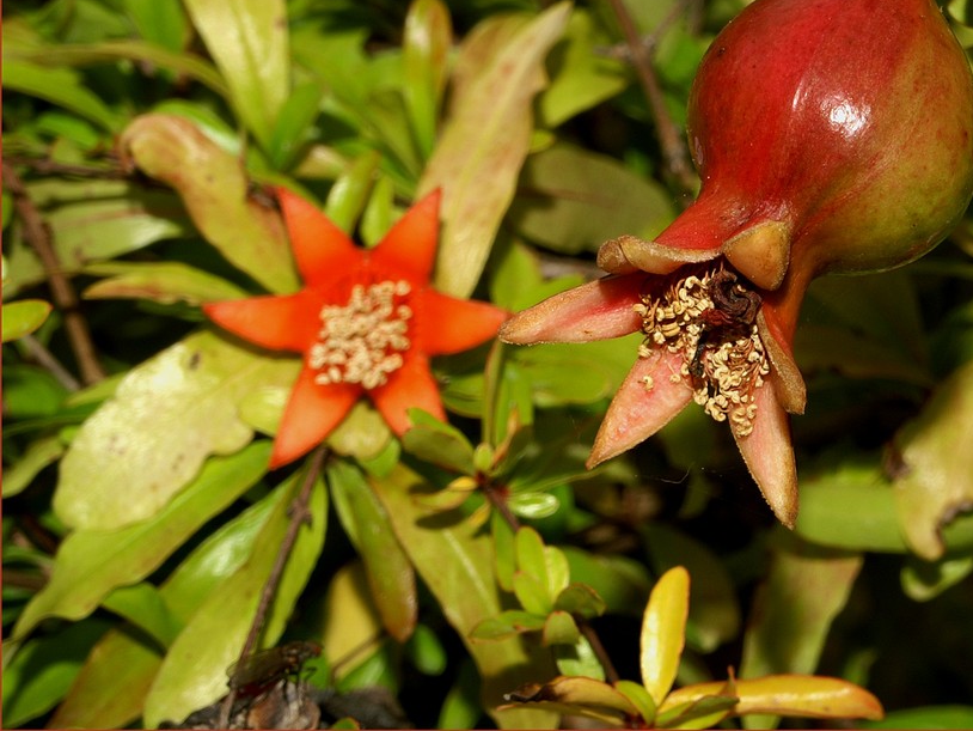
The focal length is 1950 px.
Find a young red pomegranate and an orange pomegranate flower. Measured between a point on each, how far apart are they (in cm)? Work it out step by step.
Young red pomegranate: pixel (787, 199), depth ≈ 21.1 cm
Orange pomegranate flower: pixel (359, 323), depth ≈ 26.0 cm
Difference across the image ≈ 5.5 cm
Depth difference = 26.0 − 21.1 = 4.9 cm
Distance = √(difference across the image² + depth difference²) = √(5.5² + 4.9²) = 7.4 cm
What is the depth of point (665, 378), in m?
0.224
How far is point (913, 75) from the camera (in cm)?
21.0
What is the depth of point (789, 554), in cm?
27.6
